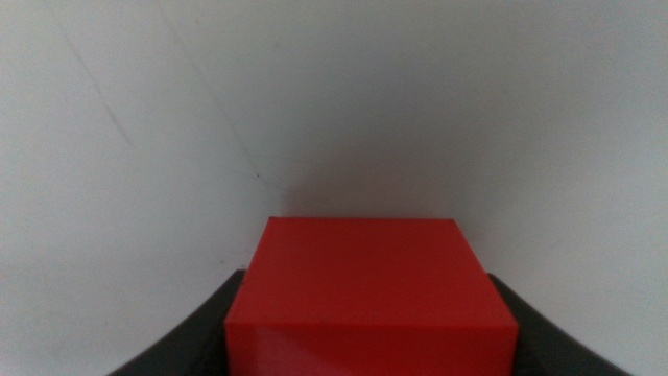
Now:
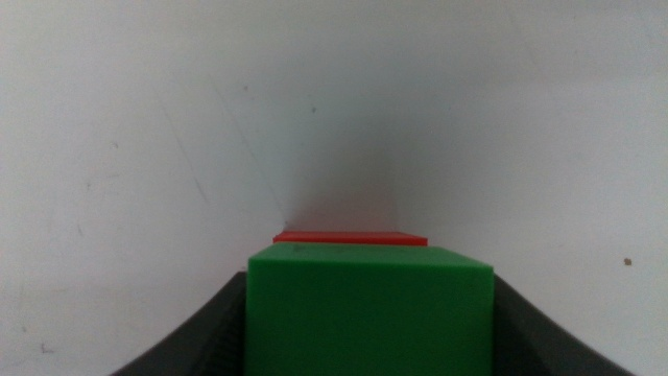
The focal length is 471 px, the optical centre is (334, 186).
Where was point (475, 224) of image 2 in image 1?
[553, 173]
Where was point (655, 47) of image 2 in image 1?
out of view
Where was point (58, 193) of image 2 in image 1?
out of view
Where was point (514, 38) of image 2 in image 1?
out of view
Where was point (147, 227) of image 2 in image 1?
[53, 182]
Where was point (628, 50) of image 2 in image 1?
out of view
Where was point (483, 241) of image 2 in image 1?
[562, 199]
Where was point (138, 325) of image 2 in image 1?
[69, 308]
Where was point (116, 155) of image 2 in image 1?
out of view
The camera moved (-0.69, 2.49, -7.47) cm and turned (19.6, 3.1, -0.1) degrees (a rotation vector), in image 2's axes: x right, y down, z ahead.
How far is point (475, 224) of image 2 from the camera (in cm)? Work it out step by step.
Same point in image 1: (553, 173)
Lens distortion: small
With the camera's turn undone = (553, 173) rotated by (-19.6, -3.1, 0.1) degrees = (533, 338)
Parallax in y = 338 - 224 = 114 px
Pixels from centre = 338 - 186 = 152 px
Depth = (focal length * move down - pixels from centre * move ahead) / parallax = (471 * 2.49 - 152 * (-7.47)) / 114 = (1172.79 - (-1135.44)) / 114 = 2308.23 / 114 = 20.2 cm
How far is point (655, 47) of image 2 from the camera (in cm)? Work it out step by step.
Same point in image 1: out of view, so can't triangulate
Estimated depth: about 20.7 cm
